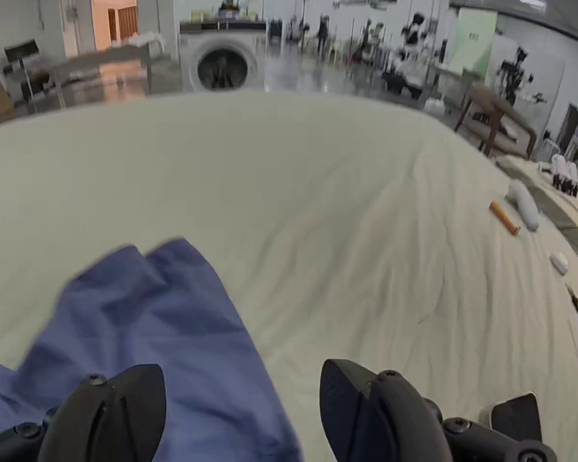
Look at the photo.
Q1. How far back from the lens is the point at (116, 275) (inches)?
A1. ~8 inches.

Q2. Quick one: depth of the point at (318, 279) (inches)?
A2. ~10 inches.

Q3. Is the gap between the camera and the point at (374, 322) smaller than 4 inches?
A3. No.

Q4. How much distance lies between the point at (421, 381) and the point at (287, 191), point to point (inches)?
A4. ~11 inches.

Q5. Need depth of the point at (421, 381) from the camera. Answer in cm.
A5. ~19 centimeters.

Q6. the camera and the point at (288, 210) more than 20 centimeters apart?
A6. Yes.

